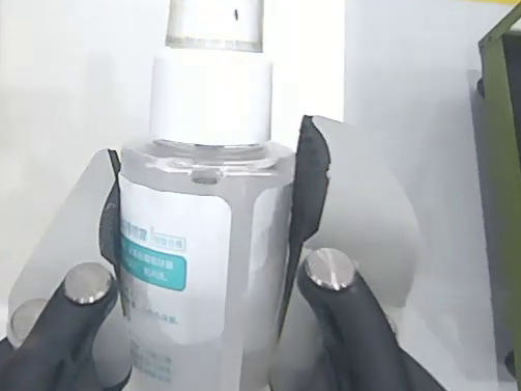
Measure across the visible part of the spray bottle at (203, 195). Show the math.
Actual size ≈ 3.6 cm
Edge pixels: (121, 190), (289, 202)
Size in pixels = sqrt((289 - 121)^2 + (202 - 190)^2) = 168 px
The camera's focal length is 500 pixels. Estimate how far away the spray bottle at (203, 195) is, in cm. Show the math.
Distance = focal length * actual size / size in pixels = 500 * 3.6 / 168 = 10.7 cm
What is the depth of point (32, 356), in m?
0.076
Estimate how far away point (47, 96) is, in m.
0.336
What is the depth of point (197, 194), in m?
0.098
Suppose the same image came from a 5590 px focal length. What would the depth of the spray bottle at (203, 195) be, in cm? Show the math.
Distance = focal length * actual size / size in pixels = 5590 * 3.6 / 168 = 119.8 cm
